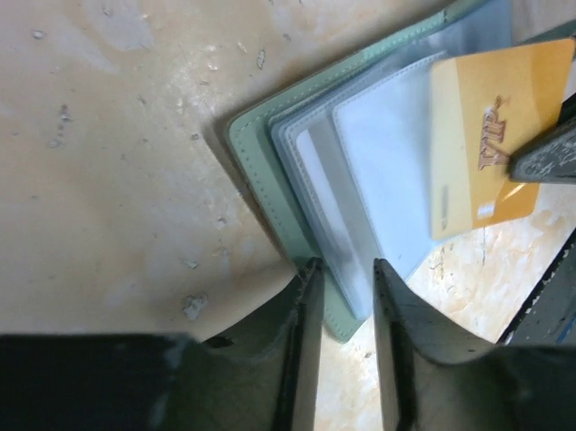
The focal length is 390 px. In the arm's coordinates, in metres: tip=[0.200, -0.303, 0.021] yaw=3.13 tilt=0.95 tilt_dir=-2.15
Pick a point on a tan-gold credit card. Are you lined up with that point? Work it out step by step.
Tan-gold credit card: pixel (497, 88)
Where the gripper would land if it went straight down: (343, 267)
Offset right in the picture ≈ 0.048 m
Offset up in the picture ≈ 0.069 m
Picture right, in the arm's axes = (cos(yaw), sin(yaw)) = (cos(3.13), sin(3.13)) = (-1.000, 0.012)
Picture up, in the arm's axes = (-sin(yaw), cos(yaw)) = (-0.012, -1.000)
Move = offset right · picture right + offset up · picture up = 0.048 · (-1.000, 0.012) + 0.069 · (-0.012, -1.000) = (-0.049, -0.068) m
Goal = tip + move = (0.200, -0.303) + (-0.049, -0.068) = (0.151, -0.371) m
Distance to move = √((-0.049)² + (-0.068)²) = 0.084 m
Lined up (within 0.02 m)? 0.084 ≥ 0.02, so no
